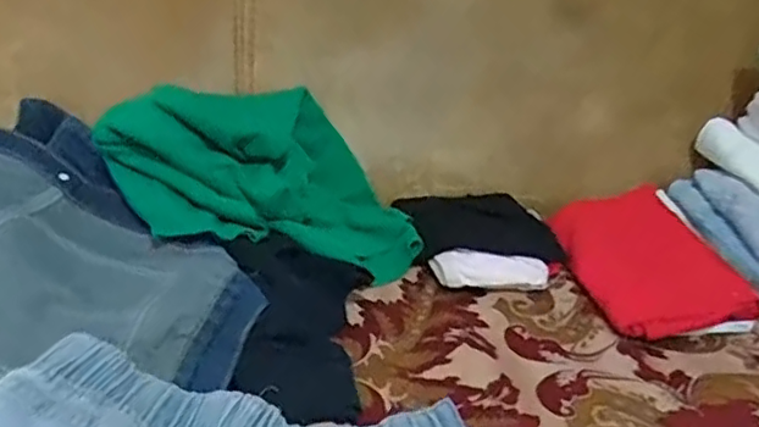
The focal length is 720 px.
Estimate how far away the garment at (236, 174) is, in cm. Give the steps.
Endpoints: (94, 142), (408, 216)
True size ~ 32.3 cm
Size in pixels = sqrt((408 - 94)**2 + (216 - 142)**2) = 323 px
Distance = focal length * true size / size in pixels = 720 * 32.3 / 323 = 72.0 cm
